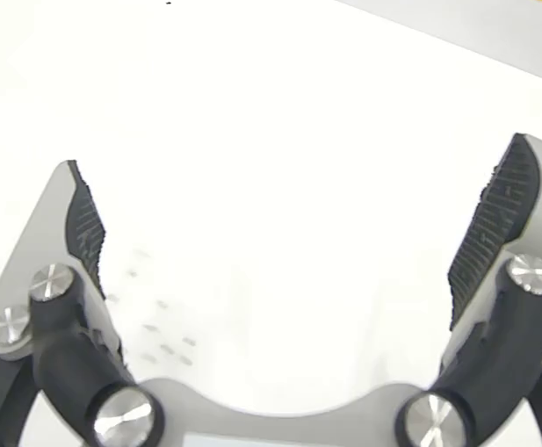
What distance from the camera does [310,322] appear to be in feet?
0.87

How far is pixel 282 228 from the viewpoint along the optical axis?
0.948ft

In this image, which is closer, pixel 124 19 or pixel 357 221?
pixel 357 221

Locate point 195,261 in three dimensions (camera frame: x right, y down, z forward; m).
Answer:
(-0.045, 0.023, 0.275)

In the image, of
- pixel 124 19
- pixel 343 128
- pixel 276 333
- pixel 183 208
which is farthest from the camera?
pixel 124 19

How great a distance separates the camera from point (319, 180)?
0.31 meters

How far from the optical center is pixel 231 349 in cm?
25.6

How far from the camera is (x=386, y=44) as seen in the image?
0.37 meters

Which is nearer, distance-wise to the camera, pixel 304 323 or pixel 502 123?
pixel 304 323

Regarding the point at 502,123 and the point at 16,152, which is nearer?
the point at 16,152

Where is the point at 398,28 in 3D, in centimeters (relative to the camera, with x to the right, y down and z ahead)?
(13.0, -19.0, 38.1)

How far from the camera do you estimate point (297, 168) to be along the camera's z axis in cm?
30.9

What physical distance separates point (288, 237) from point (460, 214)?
0.411 ft

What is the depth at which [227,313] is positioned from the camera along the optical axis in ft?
0.86

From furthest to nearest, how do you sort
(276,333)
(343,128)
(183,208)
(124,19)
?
(124,19) > (343,128) > (183,208) > (276,333)

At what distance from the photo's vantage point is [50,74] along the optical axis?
0.33 m

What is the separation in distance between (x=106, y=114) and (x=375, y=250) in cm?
22.6

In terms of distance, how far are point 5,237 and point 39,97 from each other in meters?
0.12

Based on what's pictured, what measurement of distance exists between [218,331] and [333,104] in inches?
7.74

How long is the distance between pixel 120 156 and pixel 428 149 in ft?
0.77

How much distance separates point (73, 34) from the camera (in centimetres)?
35.3

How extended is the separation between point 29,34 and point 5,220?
191 millimetres

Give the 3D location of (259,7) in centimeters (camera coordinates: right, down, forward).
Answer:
(-0.7, -21.3, 38.3)
